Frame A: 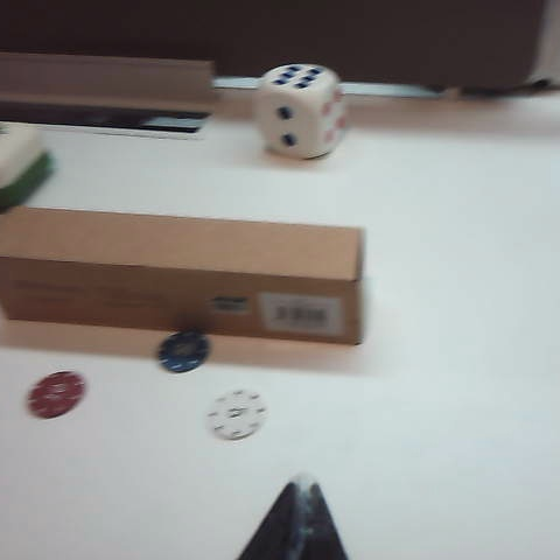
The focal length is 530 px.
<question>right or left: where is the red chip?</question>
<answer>left</answer>
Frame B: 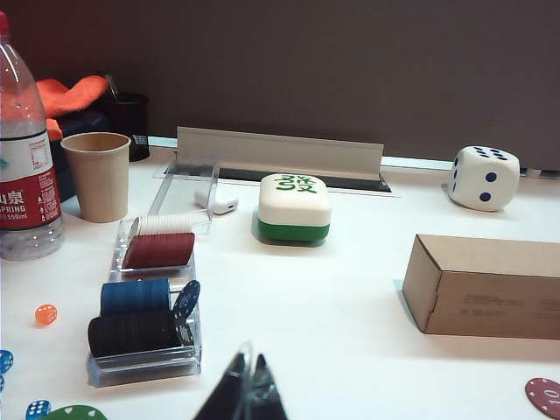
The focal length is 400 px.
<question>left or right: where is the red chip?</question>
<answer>right</answer>
